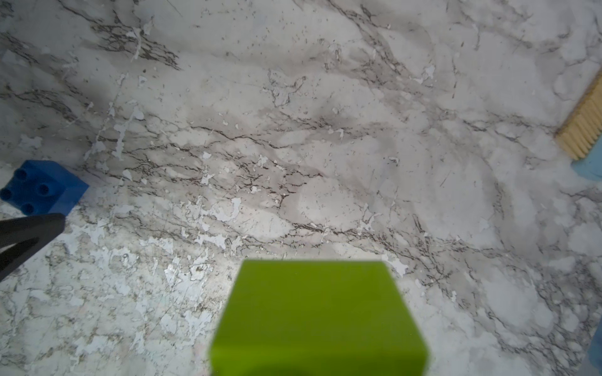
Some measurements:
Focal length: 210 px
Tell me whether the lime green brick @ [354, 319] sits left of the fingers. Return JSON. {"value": false}
